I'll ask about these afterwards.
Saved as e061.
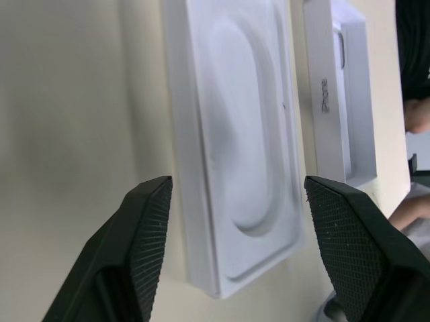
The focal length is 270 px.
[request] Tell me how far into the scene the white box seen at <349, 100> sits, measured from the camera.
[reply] 29.7 cm
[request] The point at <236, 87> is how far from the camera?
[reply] 15.4 cm
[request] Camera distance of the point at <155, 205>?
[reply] 7.9 cm
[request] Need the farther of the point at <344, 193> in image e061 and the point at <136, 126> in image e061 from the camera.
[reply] the point at <136, 126> in image e061
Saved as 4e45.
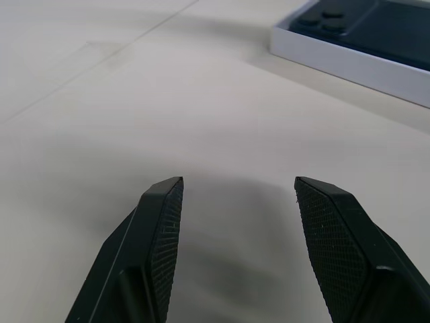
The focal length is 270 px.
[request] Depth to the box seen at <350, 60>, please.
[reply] 15.8 cm
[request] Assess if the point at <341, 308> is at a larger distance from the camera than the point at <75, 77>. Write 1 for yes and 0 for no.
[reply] 0
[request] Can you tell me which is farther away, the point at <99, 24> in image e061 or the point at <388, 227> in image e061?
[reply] the point at <99, 24> in image e061
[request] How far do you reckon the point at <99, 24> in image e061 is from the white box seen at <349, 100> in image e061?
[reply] 27.6 cm
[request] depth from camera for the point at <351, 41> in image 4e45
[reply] 15.9 cm
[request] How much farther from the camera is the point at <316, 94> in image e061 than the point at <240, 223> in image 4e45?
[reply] 14.3 cm
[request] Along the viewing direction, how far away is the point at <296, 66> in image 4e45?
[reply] 17.7 cm
